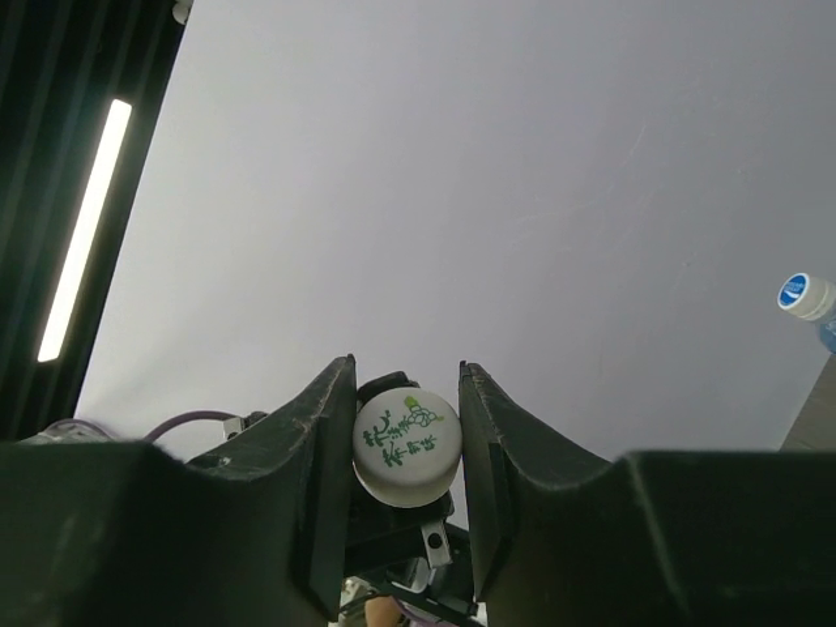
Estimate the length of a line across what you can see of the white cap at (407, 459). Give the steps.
Physical size ≈ 3.2 cm
Opposite edges: (407, 388), (407, 507)
Size in pixels = 507 - 388 = 119 px
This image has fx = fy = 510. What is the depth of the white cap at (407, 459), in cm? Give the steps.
Distance = focal length * physical size / size in pixels = 510 * 3.2 / 119 = 13.7 cm
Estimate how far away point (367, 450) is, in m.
0.136
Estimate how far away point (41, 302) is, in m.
2.300
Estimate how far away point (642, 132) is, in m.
0.657
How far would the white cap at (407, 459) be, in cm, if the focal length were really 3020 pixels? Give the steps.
Distance = focal length * physical size / size in pixels = 3020 * 3.2 / 119 = 81.2 cm
